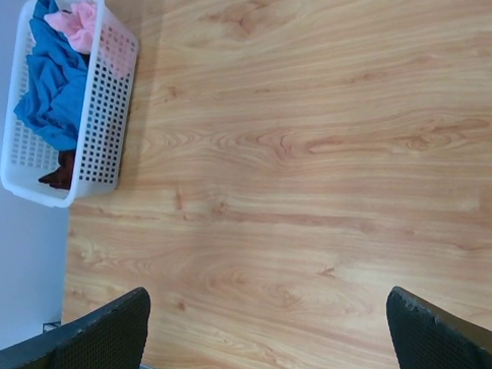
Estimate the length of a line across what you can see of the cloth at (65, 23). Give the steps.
True size ~ 7.4 cm
Edges: (46, 21), (94, 28)
Apparent size = sqrt((94 - 46)**2 + (28 - 21)**2) = 49 px
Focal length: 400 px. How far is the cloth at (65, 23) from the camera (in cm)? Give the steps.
Depth = focal length * true size / apparent size = 400 * 7.4 / 49 = 60.4 cm
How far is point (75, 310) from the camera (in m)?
0.798
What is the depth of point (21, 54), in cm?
72.8
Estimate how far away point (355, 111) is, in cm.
47.5
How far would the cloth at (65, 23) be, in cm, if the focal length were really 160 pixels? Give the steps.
Depth = focal length * true size / apparent size = 160 * 7.4 / 49 = 24.2 cm
